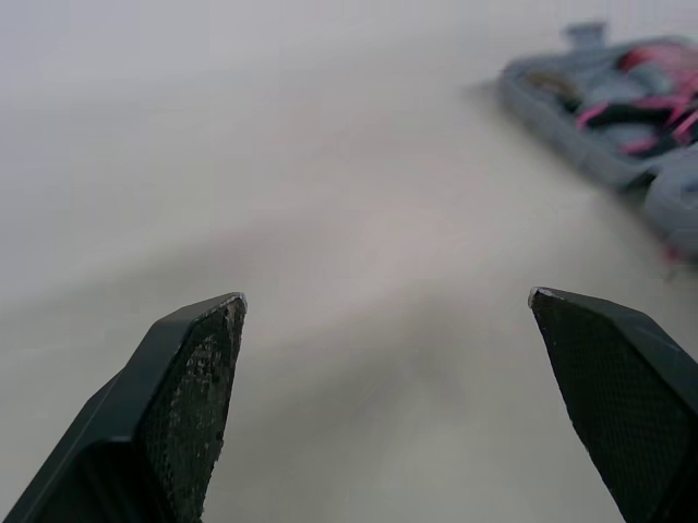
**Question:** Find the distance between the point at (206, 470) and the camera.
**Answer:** 0.073 m

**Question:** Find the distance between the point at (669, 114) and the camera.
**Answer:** 0.271 m

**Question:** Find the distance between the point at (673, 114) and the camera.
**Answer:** 0.270 m

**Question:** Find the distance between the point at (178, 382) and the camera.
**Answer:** 0.064 m

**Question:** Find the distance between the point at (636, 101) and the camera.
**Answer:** 0.275 m

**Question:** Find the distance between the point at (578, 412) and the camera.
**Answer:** 0.083 m

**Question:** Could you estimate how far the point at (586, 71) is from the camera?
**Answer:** 0.310 m

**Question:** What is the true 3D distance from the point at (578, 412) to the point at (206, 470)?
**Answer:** 0.070 m

